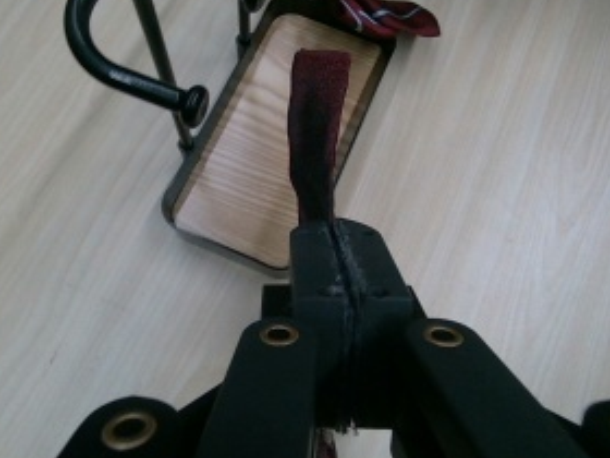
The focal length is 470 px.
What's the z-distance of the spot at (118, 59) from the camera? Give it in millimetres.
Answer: approximately 362 mm
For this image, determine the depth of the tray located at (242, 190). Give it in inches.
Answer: approximately 12.8 in
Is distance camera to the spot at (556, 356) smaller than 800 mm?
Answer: yes
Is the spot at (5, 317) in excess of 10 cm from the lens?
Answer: yes
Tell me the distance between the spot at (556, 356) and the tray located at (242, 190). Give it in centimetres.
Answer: approximately 23.4 cm
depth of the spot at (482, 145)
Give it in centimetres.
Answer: approximately 35.4 cm
